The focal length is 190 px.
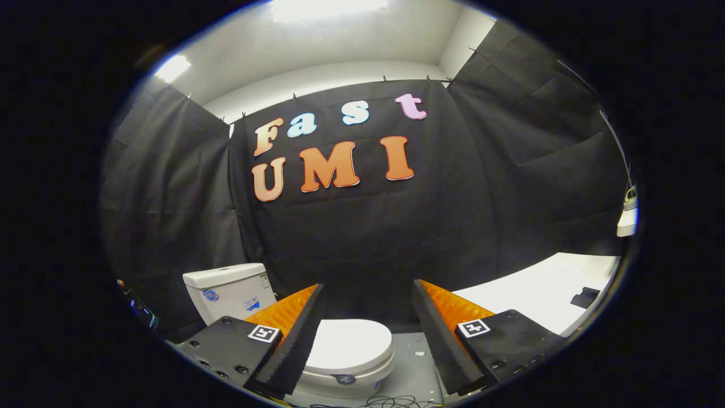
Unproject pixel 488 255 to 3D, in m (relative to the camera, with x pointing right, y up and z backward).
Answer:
(0.798, -0.332, -1.017)

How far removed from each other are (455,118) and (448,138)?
225 millimetres

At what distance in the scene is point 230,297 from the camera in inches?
17.04

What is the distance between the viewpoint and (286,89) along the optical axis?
1.381m

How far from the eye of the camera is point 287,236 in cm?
125.4

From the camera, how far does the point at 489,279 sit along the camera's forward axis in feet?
3.307

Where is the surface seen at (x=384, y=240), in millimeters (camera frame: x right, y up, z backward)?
(103, -206, -1144)

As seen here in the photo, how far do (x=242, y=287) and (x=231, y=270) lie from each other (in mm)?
82

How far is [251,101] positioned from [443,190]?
7.413 feet

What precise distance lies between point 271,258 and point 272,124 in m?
1.349

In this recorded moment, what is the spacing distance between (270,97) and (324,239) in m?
1.849

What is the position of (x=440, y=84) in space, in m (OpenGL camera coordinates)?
(0.614, 1.234, -1.119)

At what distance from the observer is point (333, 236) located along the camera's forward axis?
1194 mm

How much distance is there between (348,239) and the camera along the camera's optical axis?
3.862ft

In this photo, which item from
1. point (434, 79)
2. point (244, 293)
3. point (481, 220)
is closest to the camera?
point (244, 293)

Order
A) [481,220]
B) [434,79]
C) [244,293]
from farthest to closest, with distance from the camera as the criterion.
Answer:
1. [434,79]
2. [481,220]
3. [244,293]

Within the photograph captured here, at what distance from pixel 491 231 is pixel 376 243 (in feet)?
2.509

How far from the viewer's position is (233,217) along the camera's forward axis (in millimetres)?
1283

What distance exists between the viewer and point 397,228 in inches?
44.76

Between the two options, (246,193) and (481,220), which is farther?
(246,193)

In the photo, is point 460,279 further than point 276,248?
No

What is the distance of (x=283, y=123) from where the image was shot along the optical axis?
4.392 feet
